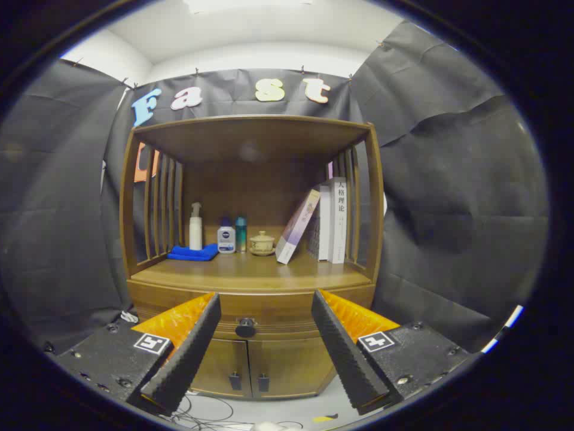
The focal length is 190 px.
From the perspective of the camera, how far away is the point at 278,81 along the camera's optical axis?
1.054 meters

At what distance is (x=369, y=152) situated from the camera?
15.17 inches

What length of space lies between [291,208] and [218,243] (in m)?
0.292

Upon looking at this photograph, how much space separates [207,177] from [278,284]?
503 millimetres

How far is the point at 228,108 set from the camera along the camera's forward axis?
100.9cm

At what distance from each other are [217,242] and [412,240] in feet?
2.835

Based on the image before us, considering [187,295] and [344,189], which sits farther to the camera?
[344,189]

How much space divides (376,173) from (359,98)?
1070 mm

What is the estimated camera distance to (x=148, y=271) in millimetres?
352

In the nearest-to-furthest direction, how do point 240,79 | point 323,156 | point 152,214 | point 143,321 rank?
1. point 143,321
2. point 152,214
3. point 323,156
4. point 240,79

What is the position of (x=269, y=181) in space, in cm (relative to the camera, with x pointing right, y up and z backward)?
(-6.1, 14.1, -67.7)

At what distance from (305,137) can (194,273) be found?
46.6 cm

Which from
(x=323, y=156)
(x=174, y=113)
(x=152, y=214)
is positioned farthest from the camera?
(x=174, y=113)

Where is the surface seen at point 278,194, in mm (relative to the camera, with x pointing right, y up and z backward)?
(-28, 84, -682)

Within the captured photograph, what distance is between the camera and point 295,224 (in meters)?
0.524

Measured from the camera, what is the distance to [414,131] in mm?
672

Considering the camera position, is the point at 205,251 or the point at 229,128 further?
the point at 205,251

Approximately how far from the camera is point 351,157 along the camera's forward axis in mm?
505

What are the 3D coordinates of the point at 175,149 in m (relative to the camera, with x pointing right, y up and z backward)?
(-0.315, 0.223, -0.456)

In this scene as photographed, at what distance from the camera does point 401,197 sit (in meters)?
0.835

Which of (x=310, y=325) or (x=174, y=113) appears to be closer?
(x=310, y=325)

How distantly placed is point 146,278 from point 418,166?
1.073m

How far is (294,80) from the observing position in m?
1.067
